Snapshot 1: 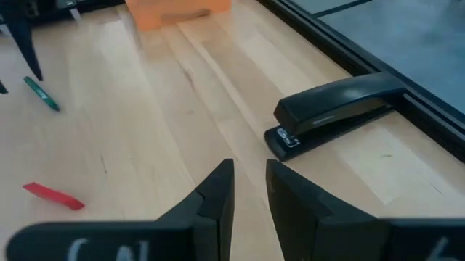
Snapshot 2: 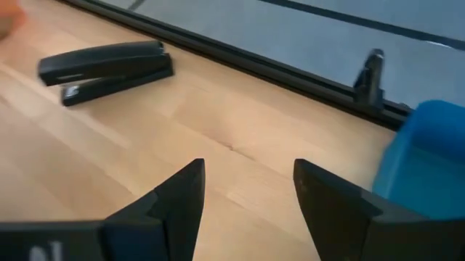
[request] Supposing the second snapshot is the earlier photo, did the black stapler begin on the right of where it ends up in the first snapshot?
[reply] no
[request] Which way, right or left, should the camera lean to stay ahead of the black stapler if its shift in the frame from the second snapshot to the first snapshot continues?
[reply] right
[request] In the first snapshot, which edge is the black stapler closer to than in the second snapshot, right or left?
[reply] right
